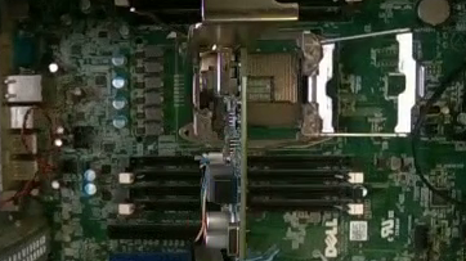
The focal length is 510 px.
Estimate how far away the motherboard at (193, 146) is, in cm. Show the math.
Real size ≈ 26.7 cm
Endpoints: (2, 140), (411, 153)
Size in pixels = √((411 − 2)² + (153 − 140)²) = 409 px
Depth = focal length × real size / size in pixels = 510 × 26.7 / 409 = 33.3 cm
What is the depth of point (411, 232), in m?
0.335
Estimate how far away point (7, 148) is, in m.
0.327
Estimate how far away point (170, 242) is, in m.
0.349
